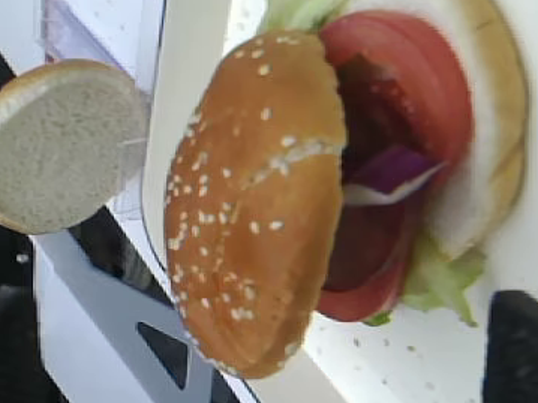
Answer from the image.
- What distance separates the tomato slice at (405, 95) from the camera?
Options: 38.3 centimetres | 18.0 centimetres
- 18.0 centimetres
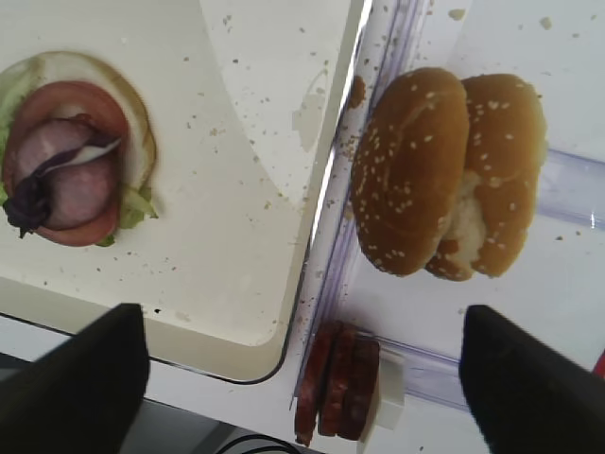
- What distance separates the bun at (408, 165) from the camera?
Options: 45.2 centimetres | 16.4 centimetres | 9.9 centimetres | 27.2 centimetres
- 16.4 centimetres
